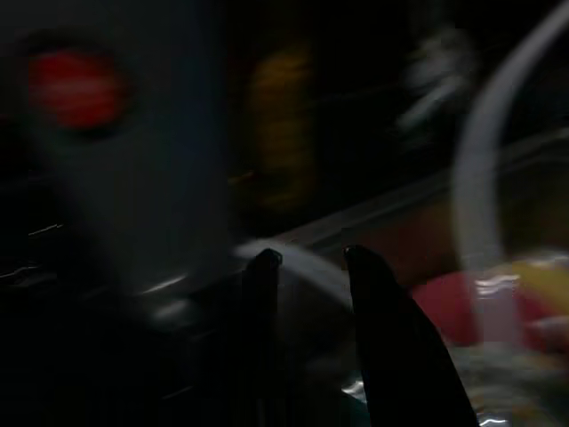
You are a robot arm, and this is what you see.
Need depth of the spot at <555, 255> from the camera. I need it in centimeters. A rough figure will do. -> 51 cm
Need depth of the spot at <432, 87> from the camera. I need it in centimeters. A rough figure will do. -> 34 cm
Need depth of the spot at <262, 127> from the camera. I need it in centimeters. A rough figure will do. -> 27 cm
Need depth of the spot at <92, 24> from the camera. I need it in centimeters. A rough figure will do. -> 14 cm
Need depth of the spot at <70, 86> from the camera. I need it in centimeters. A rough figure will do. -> 14 cm
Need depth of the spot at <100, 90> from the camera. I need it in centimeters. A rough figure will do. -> 15 cm
